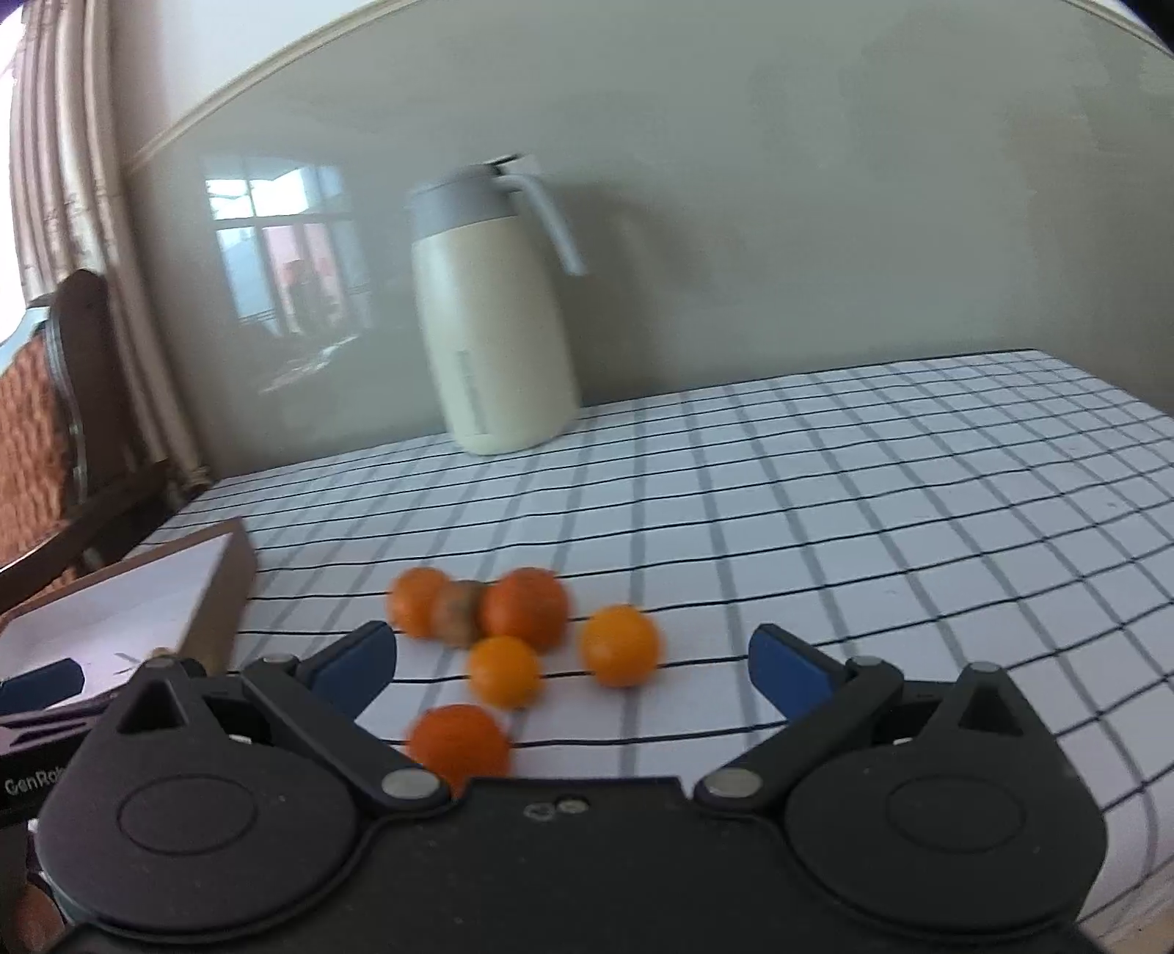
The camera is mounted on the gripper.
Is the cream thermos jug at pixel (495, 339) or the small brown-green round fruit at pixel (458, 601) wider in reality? the cream thermos jug
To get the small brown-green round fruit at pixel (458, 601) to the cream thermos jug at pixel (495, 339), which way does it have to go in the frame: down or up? up
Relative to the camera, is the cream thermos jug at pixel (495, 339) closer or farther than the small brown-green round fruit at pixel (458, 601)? farther
